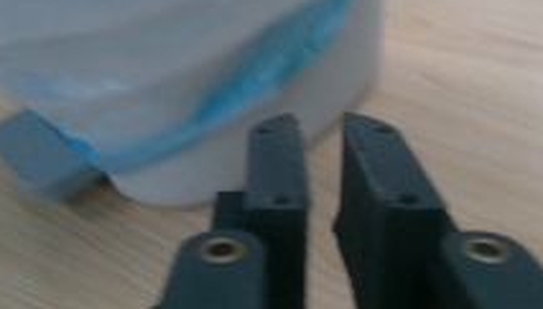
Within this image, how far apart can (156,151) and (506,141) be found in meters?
0.164

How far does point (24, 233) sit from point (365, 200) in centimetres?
22.7

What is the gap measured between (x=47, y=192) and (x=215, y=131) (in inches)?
3.23

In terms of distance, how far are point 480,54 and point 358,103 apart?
0.262ft

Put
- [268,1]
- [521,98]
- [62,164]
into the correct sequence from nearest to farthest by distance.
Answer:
[268,1] < [62,164] < [521,98]

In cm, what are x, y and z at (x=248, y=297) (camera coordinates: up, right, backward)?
(-1.6, -0.3, -6.3)

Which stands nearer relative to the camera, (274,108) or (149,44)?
(149,44)

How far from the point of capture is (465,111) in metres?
0.283

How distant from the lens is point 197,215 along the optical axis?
25.9 cm

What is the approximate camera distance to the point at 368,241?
0.084 m

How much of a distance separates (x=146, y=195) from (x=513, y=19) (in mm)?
243

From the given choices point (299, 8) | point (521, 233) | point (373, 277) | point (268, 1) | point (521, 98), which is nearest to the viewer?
point (373, 277)

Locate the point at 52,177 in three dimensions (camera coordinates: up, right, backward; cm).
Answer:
(-1.0, -9.8, -24.8)

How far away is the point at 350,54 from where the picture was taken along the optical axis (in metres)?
0.267

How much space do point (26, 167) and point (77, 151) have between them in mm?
24

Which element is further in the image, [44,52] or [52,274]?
[52,274]

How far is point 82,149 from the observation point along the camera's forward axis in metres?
0.250

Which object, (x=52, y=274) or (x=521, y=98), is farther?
(x=521, y=98)

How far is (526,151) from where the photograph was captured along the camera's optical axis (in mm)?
258

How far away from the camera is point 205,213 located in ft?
0.851

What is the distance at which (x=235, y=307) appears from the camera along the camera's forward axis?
6.2 cm

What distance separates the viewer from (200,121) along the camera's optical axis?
0.708ft

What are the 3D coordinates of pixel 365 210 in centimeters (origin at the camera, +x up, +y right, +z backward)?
(-0.8, 1.4, -8.5)
